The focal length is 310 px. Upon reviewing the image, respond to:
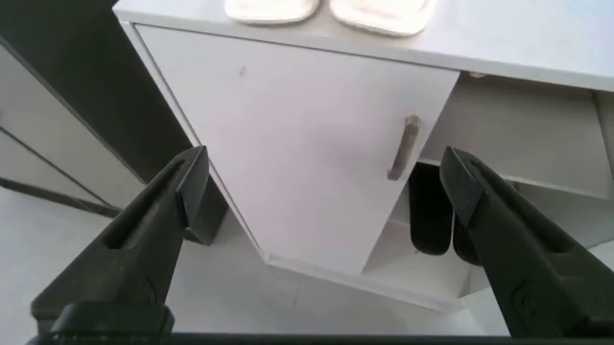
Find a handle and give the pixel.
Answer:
[403, 149]

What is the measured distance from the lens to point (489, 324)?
82.8 centimetres

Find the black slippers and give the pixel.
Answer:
(431, 216)

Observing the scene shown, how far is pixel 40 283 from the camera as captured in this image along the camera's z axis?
951 millimetres

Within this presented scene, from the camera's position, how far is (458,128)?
1.487ft
